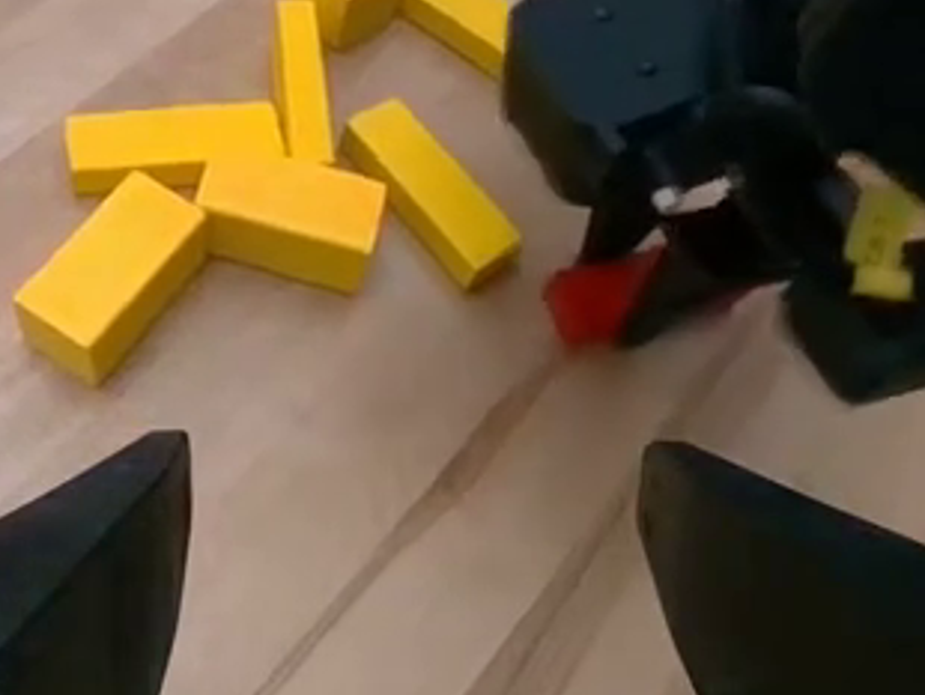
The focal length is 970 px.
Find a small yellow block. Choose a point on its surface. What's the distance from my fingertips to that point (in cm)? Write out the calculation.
Where the fingertips would meet: at (414, 492), depth ~ 11.0 cm
Small yellow block: at (293, 210), depth ~ 31.6 cm
Forward = object depth - fingertip depth = 31.6 - 11.0 = 20.6 cm
Right of the fingertips ~ -2.0 cm
Down from the fingertips ~ -5.6 cm
Total distance = sqrt(forward**2 + right**2 + down**2) = sqrt(20.6**2 + (-2.0)**2 + (-5.6)**2) = 21.4 cm
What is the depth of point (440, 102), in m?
0.39
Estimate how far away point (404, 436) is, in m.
0.32
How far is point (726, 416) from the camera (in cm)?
34.0
